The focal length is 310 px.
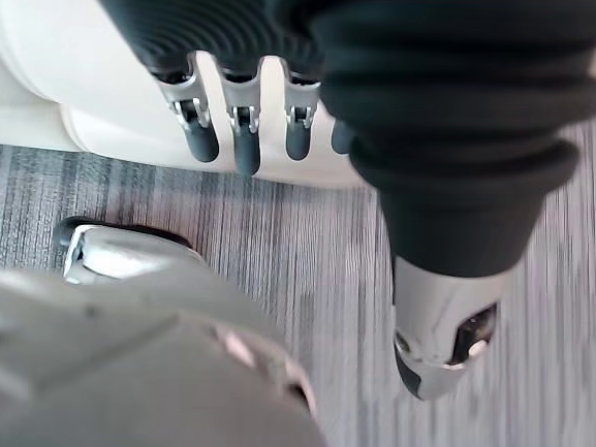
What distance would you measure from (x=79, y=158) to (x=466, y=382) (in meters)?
0.903

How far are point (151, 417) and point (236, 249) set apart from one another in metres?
0.461

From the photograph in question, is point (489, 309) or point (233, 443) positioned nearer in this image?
point (489, 309)

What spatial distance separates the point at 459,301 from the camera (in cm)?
6.6

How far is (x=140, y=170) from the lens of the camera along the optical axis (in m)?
0.552

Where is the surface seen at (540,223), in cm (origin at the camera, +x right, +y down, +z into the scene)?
(62.1, 0.0, 78.9)

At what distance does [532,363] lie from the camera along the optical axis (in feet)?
2.461

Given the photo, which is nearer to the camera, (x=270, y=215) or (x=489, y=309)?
(x=489, y=309)

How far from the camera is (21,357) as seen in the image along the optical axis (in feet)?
0.399

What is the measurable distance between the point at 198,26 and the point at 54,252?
596 mm

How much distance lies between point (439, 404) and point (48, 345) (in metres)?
0.760

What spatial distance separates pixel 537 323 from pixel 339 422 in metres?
0.559

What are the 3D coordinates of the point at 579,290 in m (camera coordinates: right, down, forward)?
(0.754, 0.180, 0.818)

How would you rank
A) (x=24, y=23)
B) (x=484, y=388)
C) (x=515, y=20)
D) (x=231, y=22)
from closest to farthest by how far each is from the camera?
(x=515, y=20) < (x=231, y=22) < (x=24, y=23) < (x=484, y=388)

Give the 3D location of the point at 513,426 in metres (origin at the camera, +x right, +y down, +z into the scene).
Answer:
(0.513, 0.483, 0.722)

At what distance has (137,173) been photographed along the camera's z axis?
0.549 m

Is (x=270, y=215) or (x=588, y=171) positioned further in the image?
(x=588, y=171)

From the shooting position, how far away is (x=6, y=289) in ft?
0.589

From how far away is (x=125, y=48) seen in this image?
0.700 feet

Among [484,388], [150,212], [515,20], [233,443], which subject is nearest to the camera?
[515,20]

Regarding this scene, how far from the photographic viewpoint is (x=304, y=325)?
60.3 cm

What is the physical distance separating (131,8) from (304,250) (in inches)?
22.20

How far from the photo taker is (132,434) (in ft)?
0.363
